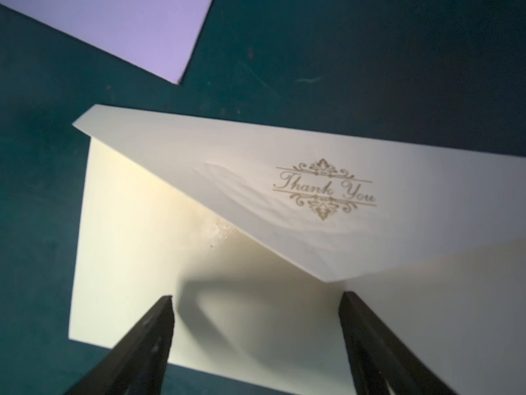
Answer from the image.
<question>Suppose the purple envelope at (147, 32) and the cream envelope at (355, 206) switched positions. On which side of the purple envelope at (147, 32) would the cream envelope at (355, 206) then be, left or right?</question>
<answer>Left</answer>
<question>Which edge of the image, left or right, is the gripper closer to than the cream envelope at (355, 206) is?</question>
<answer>Left</answer>
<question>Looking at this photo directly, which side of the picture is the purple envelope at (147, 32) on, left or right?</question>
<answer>Left</answer>
